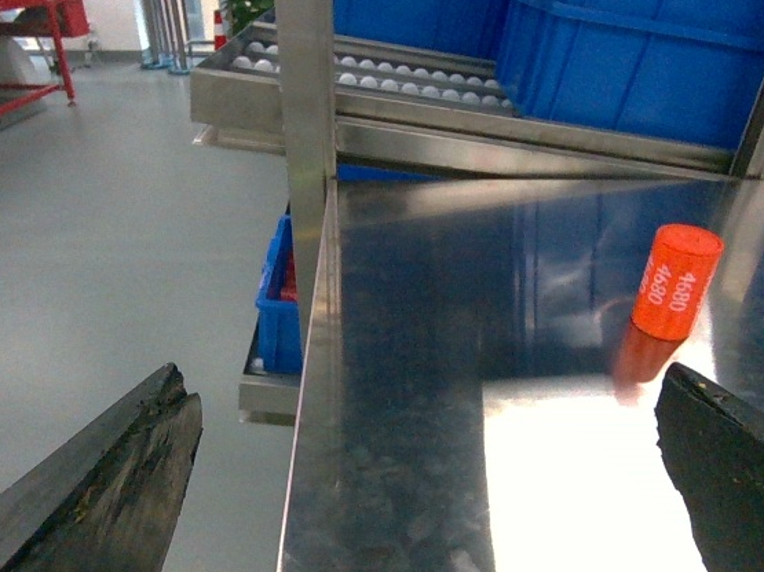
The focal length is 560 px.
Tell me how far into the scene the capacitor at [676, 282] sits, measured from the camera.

That's 0.421 m.

